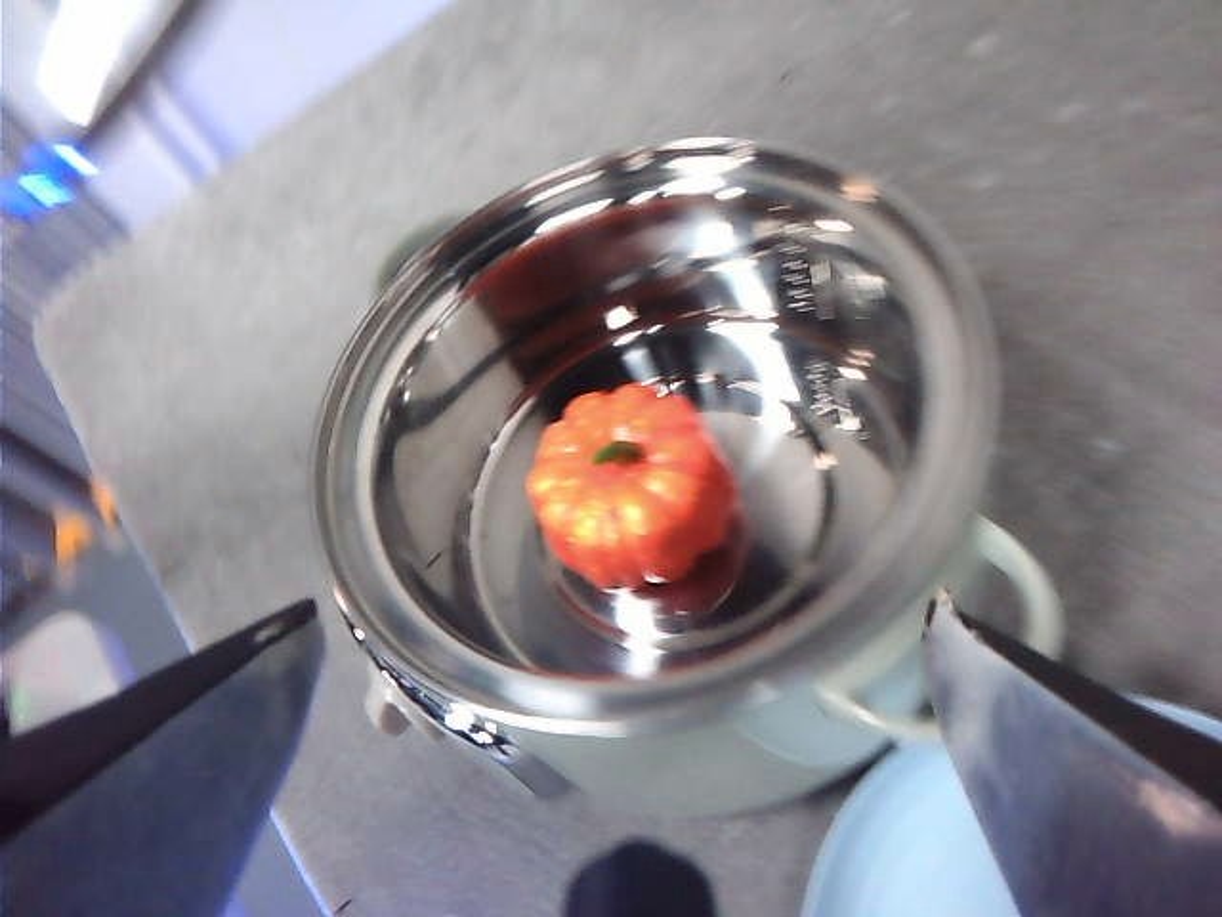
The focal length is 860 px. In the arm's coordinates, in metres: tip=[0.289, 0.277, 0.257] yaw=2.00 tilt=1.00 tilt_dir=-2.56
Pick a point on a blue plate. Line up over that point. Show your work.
Blue plate: at (905, 849)
Spot straight below the gripper: (761, 882)
Offset right in the image ≈ 0.054 m
Offset up in the image ≈ 0.008 m
Image right, in the arm's axes = (cos(yaw), sin(yaw)) = (cos(2.00), sin(2.00)) = (-0.416, 0.909)
Image up, in the arm's axes = (-sin(yaw), cos(yaw)) = (-0.909, -0.416)
Move = offset right * image right + offset up * image up = 0.054 * (-0.416, 0.909) + 0.008 * (-0.909, -0.416) = (-0.030, 0.046) m
Goal = tip + move = (0.289, 0.277) + (-0.030, 0.046) = (0.259, 0.323) m
Length of the move = sqrt((-0.030)^2 + 0.046^2) = 0.055 m
Lined up to begin with (within 0.02 m)? 0.055 >= 0.02, so no
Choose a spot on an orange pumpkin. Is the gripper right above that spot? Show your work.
Orange pumpkin: at (631, 482)
Spot straight below the gripper: (761, 882)
Offset right in the image ≈ -0.028 m
Offset up in the image ≈ 0.113 m
Image right, in the arm's axes = (cos(yaw), sin(yaw)) = (cos(2.00), sin(2.00)) = (-0.416, 0.909)
Image up, in the arm's axes = (-sin(yaw), cos(yaw)) = (-0.909, -0.416)
Move = offset right * image right + offset up * image up = -0.028 * (-0.416, 0.909) + 0.113 * (-0.909, -0.416) = (-0.091, -0.072) m
Goal = tip + move = (0.289, 0.277) + (-0.091, -0.072) = (0.198, 0.205) m
Length of the move = sqrt((-0.091)^2 + (-0.072)^2) = 0.116 m
Lined up (within 0.02 m)? 0.116 >= 0.02, so no
